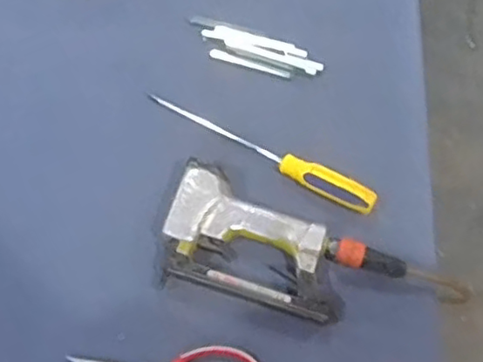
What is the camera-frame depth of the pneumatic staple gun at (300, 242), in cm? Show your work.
Edge pixels: (186, 165), (465, 298)
Real size parallel to the image plane ≈ 32.7 cm
Size in the image = √((465 − 186)² + (298 − 165)²) = 309 px
Focal length ≈ 630 px
Distance = focal length × real size ÷ size in the image = 630 × 32.7 ÷ 309 = 66.7 cm
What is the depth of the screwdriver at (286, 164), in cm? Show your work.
Edge pixels: (149, 95), (375, 207)
Real size parallel to the image plane ≈ 29.1 cm
Size in the image = √((375 − 149)² + (207 − 95)²) = 252 px
Distance = focal length × real size ÷ size in the image = 630 × 29.1 ÷ 252 = 72.8 cm
